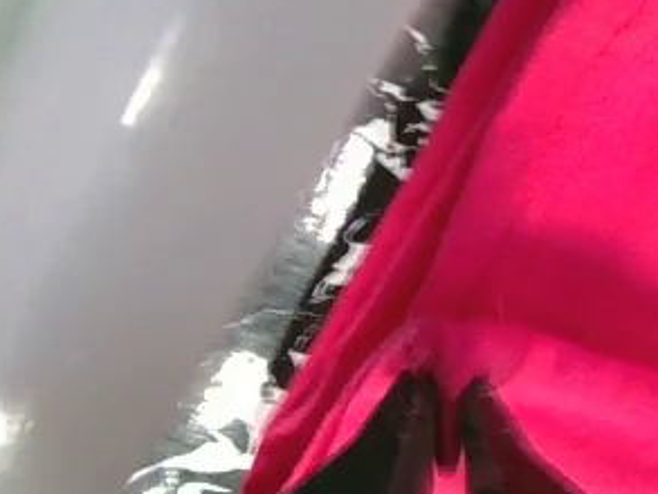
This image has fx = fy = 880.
**Question:** Which object lies further away from the lens, the point at (x=187, y=364) or the point at (x=396, y=477)? Tell me briefly.
**Answer:** Probably the point at (x=187, y=364).

**Question:** Depth order question: does the point at (x=79, y=373) come after the point at (x=571, y=55) going away from the camera? (yes/no)
**Answer:** yes

**Question:** How far into the scene is the point at (x=353, y=115), counting from the camera? Tell me briefly.
**Answer:** It's roughly 6.3 inches from the lens.

**Question:** Distance of the point at (x=263, y=313) from the lens? Tell me briefly.
**Answer:** The camera is 7.4 inches from the point at (x=263, y=313).

**Question:** Find the distance between the point at (x=270, y=342) and the camera. Tell me briefly.
**Answer:** Roughly 7.6 inches from the viewpoint.

